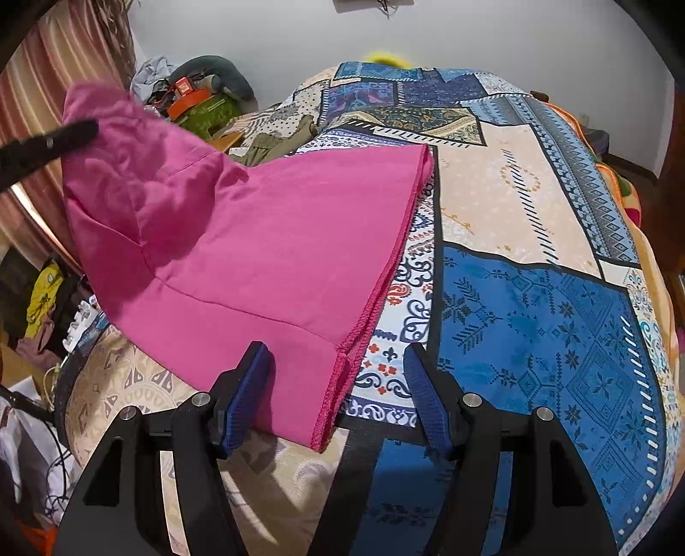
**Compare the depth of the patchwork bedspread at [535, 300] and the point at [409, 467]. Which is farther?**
The patchwork bedspread at [535, 300]

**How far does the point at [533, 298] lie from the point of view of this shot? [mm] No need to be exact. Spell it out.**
One hundred forty-six millimetres

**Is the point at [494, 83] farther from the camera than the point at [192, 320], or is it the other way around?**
The point at [494, 83]

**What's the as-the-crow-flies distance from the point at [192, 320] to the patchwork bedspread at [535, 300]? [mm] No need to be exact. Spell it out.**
Two hundred seventeen millimetres

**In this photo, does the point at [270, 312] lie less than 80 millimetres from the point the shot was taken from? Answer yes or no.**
No

